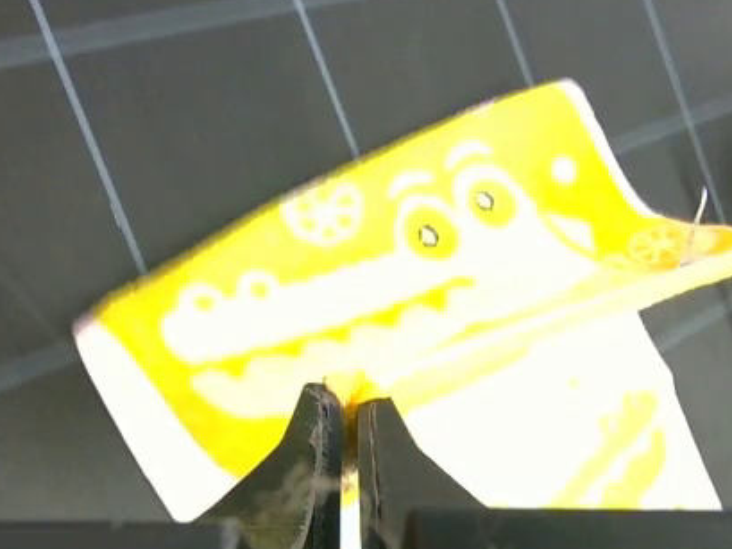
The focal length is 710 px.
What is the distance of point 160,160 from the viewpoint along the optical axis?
0.908ft

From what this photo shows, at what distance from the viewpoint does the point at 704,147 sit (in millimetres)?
413

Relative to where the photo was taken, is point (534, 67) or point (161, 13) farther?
point (534, 67)

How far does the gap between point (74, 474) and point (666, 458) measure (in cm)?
29.0

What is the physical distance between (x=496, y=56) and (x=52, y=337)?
0.802ft

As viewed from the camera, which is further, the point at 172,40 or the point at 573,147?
the point at 573,147

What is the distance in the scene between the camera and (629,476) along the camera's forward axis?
1.149 feet

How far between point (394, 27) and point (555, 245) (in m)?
0.126

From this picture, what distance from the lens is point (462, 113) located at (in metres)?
0.341

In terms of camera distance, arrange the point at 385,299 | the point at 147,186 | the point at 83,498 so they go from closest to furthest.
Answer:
the point at 83,498 < the point at 147,186 < the point at 385,299

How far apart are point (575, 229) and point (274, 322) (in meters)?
0.153

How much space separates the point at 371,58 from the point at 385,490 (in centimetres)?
26.9

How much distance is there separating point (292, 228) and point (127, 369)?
85 millimetres

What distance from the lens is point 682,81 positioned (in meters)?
0.414

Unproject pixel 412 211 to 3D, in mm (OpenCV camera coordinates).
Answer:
(20, -27, 310)

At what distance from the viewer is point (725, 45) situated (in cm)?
43.5

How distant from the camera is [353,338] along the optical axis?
287 millimetres

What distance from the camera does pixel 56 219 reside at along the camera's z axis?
0.257 meters

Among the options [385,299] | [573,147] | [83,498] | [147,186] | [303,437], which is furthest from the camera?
[573,147]

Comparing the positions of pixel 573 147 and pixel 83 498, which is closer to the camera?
pixel 83 498

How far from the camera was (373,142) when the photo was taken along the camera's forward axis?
0.319 metres

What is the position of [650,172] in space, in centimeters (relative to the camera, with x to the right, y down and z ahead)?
(15.7, -5.6, 39.1)

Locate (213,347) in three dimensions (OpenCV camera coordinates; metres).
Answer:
(-0.058, 0.028, 0.267)
